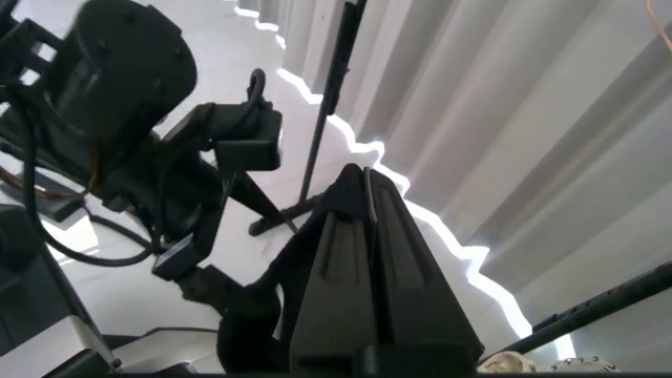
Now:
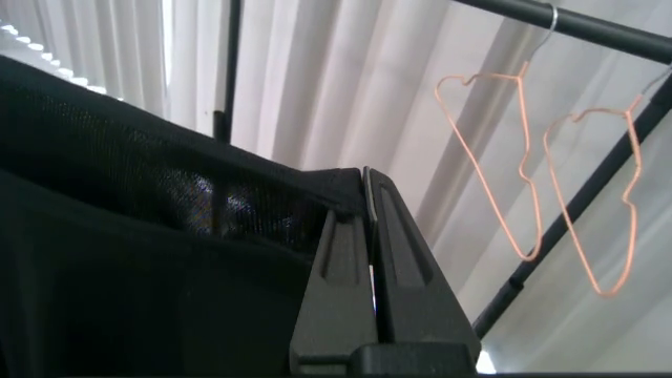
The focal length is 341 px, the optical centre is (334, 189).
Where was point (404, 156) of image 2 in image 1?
[546, 93]
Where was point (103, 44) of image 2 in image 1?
out of view
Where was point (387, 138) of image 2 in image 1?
[531, 67]
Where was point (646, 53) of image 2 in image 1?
out of view
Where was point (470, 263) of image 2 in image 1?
[591, 231]
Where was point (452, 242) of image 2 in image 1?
[575, 203]
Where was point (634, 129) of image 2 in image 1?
out of view
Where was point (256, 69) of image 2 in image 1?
out of view
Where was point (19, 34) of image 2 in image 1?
out of view
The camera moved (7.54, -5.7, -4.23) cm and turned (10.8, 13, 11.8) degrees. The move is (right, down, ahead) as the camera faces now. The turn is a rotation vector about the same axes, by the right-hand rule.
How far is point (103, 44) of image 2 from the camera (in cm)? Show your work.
In image 1: out of view, so can't triangulate
Depth by eye ≈ 189.2 cm
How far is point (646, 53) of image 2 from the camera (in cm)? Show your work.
In image 1: out of view, so can't triangulate
Depth by eye ≈ 36.7 cm
